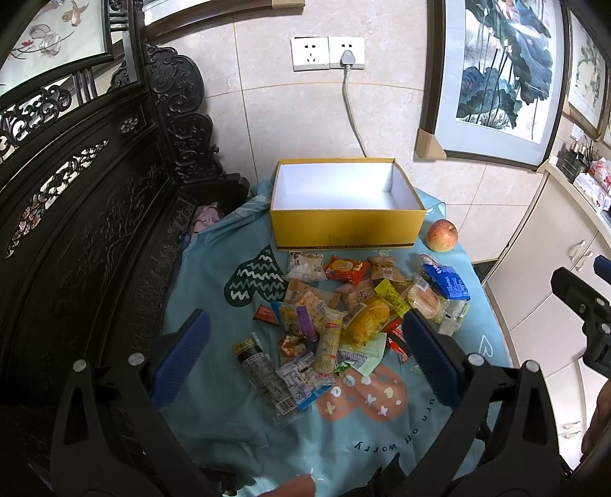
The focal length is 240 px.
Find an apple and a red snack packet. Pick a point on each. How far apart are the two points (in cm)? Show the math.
Apple: pixel (442, 235), depth ≈ 46.4 cm
Red snack packet: pixel (340, 270), depth ≈ 46.3 cm
Offset across the image ≈ 24.8 cm
Depth offset = 46.4 - 46.3 = 0.1 cm
Total distance = √(offset across the image² + depth offset²) = √(24.8² + 0.1²) = 24.8 cm
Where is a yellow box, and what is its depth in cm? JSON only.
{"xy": [325, 202], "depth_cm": 64.9}
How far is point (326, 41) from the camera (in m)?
0.388
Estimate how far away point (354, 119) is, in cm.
54.4
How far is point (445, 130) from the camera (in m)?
0.517
